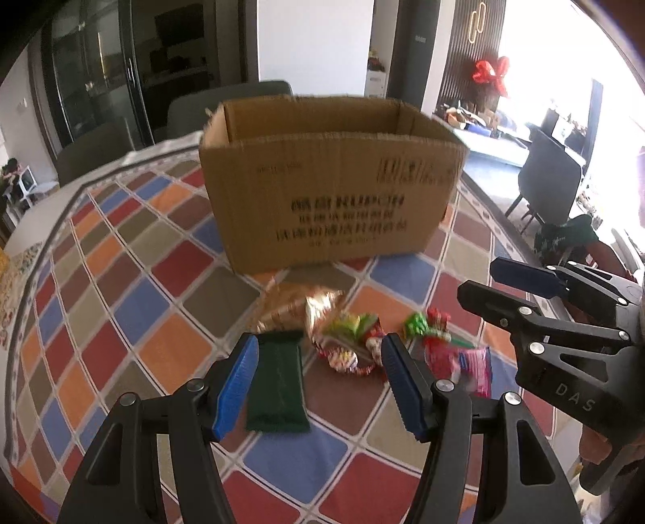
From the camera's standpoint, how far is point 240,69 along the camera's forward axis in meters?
0.998

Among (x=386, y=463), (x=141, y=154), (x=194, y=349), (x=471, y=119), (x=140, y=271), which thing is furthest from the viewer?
(x=471, y=119)

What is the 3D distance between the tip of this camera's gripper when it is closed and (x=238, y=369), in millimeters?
53

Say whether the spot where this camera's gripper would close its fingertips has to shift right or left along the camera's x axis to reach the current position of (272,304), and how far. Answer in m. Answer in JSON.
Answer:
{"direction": "left", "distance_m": 0.041}

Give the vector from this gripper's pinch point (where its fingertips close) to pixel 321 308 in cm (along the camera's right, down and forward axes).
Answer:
(0.2, -0.5, 7.9)

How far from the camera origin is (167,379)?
0.191 meters

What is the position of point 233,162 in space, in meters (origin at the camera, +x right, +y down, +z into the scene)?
(-0.060, -0.079, 0.155)

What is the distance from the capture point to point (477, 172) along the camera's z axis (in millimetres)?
1989

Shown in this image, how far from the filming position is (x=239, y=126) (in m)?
0.250

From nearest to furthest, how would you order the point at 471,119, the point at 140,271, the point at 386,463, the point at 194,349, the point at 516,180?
the point at 386,463 → the point at 194,349 → the point at 140,271 → the point at 471,119 → the point at 516,180

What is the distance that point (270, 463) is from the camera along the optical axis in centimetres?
15.7

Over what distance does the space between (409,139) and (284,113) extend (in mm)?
168

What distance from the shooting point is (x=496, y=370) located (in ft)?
0.670

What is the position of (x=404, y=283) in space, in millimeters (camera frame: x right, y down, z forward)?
(96, 11, 268)

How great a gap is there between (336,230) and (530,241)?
202.3cm

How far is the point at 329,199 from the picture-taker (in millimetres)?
199

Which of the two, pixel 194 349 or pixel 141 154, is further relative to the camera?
pixel 141 154

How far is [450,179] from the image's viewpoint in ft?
0.644

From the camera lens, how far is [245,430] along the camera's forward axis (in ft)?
0.569

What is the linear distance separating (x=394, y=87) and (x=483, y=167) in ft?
5.457

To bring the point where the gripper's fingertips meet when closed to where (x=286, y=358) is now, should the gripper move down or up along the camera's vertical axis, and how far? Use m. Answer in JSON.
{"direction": "down", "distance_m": 0.038}

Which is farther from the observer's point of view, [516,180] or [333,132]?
[516,180]

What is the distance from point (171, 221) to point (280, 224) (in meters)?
0.218

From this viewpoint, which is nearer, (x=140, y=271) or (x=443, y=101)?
(x=140, y=271)

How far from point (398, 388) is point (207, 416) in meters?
0.071

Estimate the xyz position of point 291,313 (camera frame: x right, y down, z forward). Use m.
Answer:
(-0.023, 0.033, 0.206)

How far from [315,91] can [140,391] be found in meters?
1.481
